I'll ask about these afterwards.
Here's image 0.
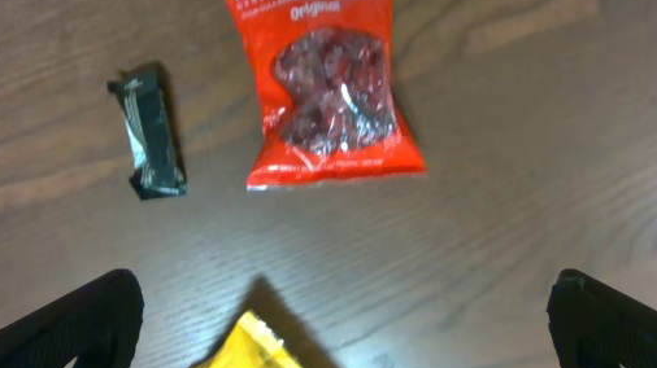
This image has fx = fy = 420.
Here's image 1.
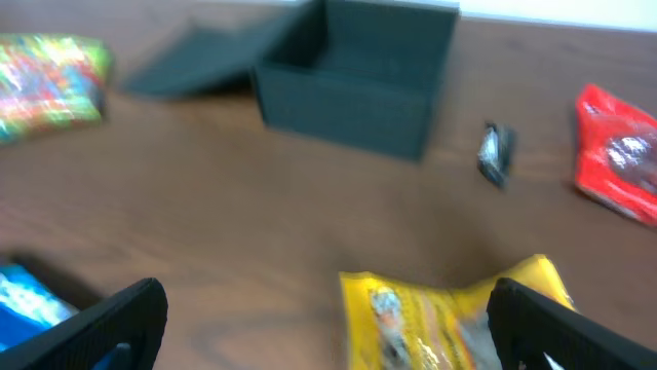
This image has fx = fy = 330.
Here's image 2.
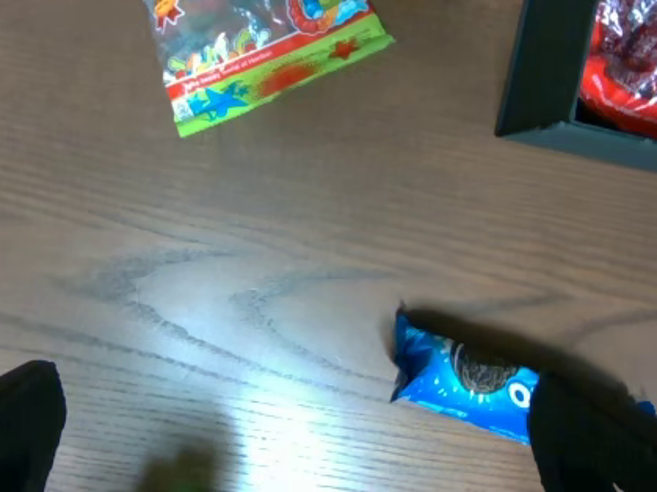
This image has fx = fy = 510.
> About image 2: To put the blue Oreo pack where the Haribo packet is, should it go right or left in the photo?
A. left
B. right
A.
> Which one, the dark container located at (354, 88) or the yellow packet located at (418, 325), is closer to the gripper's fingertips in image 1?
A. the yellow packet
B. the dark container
A.
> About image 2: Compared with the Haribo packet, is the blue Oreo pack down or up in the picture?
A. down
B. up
A.
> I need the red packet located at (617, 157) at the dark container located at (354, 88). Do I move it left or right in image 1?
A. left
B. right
A.
